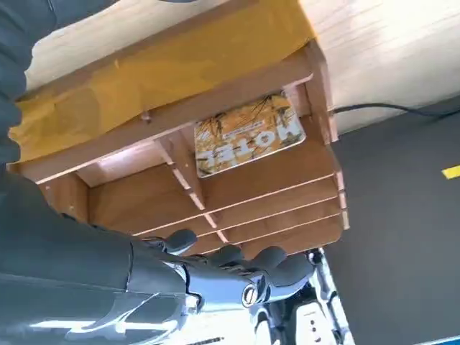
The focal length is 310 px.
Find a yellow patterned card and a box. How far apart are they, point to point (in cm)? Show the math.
Yellow patterned card: pixel (250, 133), depth ≈ 15.9 cm
Box: pixel (163, 108), depth ≈ 18.4 cm
Difference in the image plane ≈ 5.3 cm
Depth difference = 18.4 - 15.9 = 2.5 cm
Straight-line distance = sqrt(difference in the image plane^2 + depth difference^2) = sqrt(5.3^2 + 2.5^2) = 5.9 cm
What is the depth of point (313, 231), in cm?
27.9
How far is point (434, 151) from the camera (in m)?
0.344
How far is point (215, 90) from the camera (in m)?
0.177
